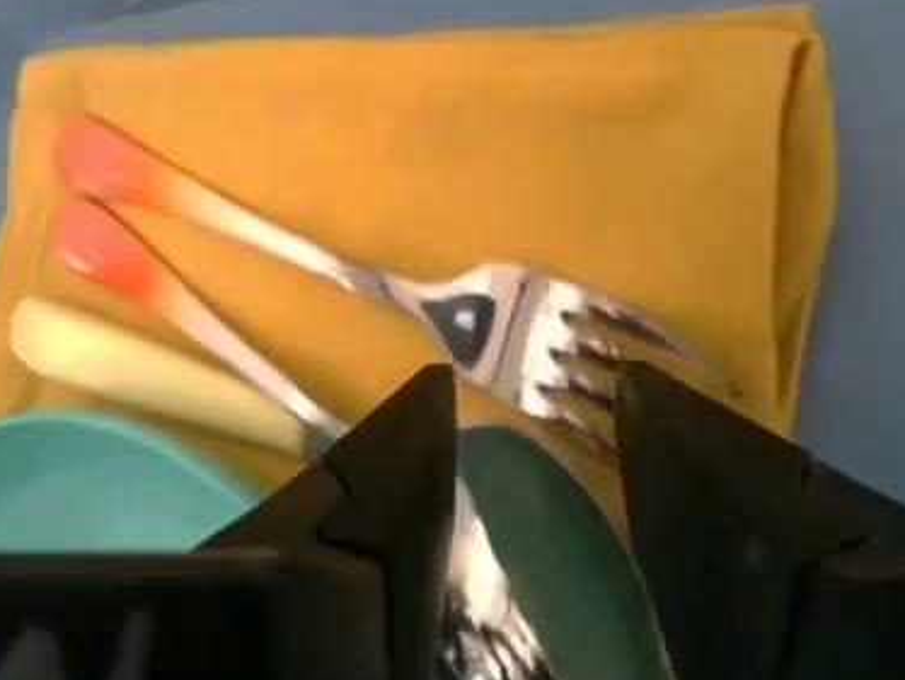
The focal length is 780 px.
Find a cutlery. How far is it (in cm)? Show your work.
Location: (90, 354)
Edges: (147, 411), (168, 349)
Span in the image = sqrt((168 - 147)^2 + (411 - 349)^2) = 65 px
True span ≈ 1.5 cm
Depth = focal length * true span / span in the image = 780 * 1.5 / 65 = 18.0 cm
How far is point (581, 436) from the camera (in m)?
0.13
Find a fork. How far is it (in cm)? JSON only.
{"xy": [526, 327], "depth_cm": 13.8}
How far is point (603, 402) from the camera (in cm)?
12.9
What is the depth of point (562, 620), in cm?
11.2
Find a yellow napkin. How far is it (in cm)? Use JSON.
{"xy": [601, 153], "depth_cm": 13.5}
